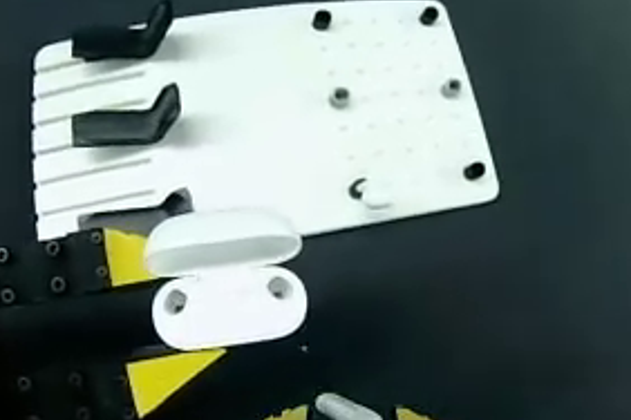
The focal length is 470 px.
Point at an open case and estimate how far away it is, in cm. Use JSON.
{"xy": [229, 304], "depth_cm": 14.3}
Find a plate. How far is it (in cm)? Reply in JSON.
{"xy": [303, 108], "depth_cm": 28.9}
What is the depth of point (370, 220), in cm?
29.0
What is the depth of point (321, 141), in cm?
28.9
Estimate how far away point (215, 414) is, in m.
0.259
